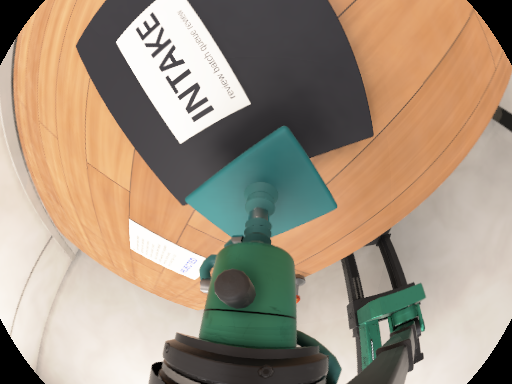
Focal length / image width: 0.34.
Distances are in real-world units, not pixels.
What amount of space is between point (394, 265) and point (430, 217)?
1.862ft

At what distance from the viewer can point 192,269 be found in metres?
0.406

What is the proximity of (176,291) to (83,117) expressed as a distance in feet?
2.420

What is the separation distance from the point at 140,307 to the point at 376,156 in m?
1.966

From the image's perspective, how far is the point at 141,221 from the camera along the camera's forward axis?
0.297m

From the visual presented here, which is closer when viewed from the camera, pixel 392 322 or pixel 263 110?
pixel 263 110

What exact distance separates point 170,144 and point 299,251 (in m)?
0.280

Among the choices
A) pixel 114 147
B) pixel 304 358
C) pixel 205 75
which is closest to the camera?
pixel 304 358

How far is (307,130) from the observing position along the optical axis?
0.140 m

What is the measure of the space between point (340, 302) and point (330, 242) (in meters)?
1.531

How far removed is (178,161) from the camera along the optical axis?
17.0 cm

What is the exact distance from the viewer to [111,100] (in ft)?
0.400

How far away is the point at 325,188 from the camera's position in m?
0.115

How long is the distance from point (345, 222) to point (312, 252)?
97mm

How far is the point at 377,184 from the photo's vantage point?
0.649 ft

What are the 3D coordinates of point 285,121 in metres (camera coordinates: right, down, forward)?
(0.025, -0.060, 0.137)

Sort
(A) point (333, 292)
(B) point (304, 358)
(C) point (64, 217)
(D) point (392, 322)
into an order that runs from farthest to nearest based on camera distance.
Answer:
1. (A) point (333, 292)
2. (D) point (392, 322)
3. (C) point (64, 217)
4. (B) point (304, 358)

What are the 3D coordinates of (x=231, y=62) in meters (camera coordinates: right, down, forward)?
(-0.019, -0.102, 0.108)

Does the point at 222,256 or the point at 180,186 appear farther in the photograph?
the point at 180,186

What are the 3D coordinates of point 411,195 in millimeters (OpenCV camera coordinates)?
(257, 6, 202)

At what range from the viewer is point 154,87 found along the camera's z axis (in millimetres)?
118

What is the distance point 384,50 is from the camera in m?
0.095

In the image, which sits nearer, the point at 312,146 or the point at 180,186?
the point at 312,146
